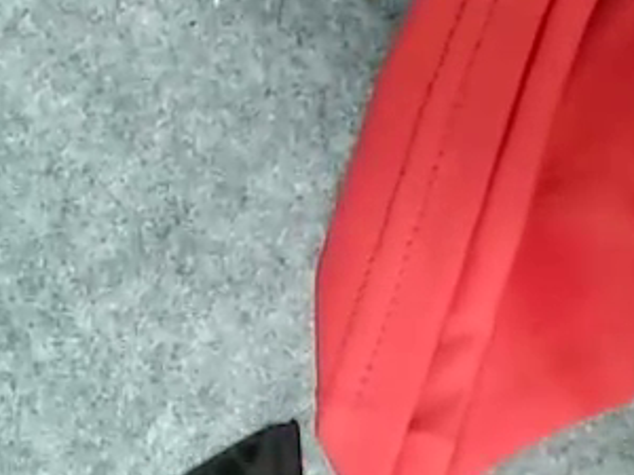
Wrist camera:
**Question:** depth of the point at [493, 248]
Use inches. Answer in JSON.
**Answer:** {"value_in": 6.1}

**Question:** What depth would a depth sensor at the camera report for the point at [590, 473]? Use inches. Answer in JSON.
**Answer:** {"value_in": 8.1}

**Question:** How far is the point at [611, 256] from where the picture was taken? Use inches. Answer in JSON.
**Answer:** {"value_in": 6.8}

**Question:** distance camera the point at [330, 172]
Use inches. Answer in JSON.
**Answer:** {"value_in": 7.9}

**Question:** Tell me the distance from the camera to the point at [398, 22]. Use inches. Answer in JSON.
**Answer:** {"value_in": 7.6}

